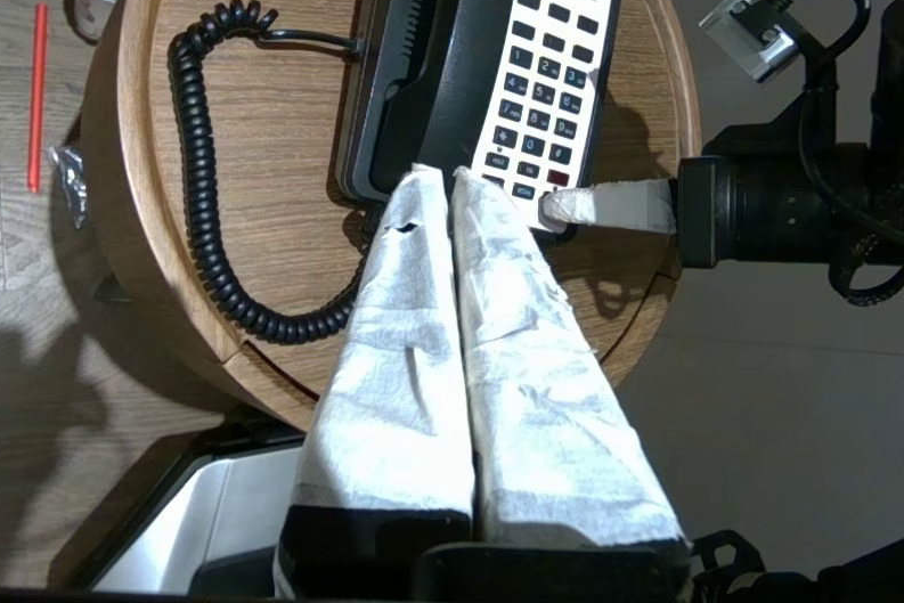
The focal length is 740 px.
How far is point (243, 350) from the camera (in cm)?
37.8
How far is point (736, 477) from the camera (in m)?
1.024
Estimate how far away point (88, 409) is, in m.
0.912
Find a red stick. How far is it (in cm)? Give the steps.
Pixel: (38, 53)
Endpoints: (32, 192), (42, 3)
Size in the image = √((42 - 32)² + (192 - 3)²) = 189 px
Real size ≈ 23.6 cm
Depth = focal length · real size / size in the image = 740 · 23.6 / 189 = 92.4 cm
